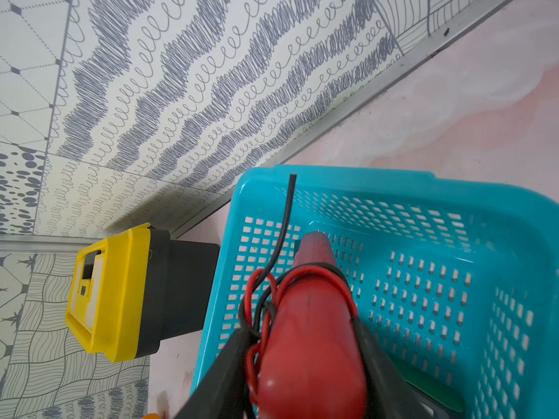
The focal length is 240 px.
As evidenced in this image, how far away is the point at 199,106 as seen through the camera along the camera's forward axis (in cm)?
30.9

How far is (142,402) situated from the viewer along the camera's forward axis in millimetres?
661

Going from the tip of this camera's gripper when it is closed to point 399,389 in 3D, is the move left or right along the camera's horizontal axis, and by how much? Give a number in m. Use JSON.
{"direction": "right", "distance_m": 0.025}

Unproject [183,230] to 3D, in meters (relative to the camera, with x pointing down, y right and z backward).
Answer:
(0.053, -0.255, -0.657)

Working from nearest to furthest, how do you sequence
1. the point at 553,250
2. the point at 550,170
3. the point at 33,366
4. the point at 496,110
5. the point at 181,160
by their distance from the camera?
the point at 553,250 → the point at 550,170 → the point at 496,110 → the point at 181,160 → the point at 33,366

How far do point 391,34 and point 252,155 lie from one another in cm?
25.7

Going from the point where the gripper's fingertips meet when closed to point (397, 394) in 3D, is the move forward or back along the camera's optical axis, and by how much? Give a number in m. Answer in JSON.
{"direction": "back", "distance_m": 0.034}

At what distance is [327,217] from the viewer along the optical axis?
27.5 centimetres

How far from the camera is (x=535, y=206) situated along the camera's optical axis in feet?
0.304

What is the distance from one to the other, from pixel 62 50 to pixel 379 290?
1.235 ft

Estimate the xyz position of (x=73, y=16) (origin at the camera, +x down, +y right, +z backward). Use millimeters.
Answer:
(-152, -174, -210)

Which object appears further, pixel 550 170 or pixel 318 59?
pixel 318 59

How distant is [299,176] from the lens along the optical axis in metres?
0.198

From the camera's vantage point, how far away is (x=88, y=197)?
0.483 metres

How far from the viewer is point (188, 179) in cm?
46.4

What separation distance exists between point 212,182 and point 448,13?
1.404ft

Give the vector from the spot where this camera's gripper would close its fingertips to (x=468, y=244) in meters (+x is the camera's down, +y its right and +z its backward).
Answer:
(-0.024, 0.133, -0.070)

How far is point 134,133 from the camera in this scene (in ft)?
1.117

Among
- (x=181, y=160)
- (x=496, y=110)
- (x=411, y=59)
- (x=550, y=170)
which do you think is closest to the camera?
(x=550, y=170)

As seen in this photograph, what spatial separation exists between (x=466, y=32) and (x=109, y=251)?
497 millimetres

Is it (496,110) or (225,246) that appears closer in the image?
(496,110)

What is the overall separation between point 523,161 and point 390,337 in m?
0.180

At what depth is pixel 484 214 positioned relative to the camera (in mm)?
110

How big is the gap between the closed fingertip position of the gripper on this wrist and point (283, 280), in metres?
0.022

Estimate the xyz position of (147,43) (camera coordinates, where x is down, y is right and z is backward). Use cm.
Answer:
(-14.9, -12.6, -23.3)

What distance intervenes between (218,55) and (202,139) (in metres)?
0.135

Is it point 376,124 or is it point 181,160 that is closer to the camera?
point 376,124
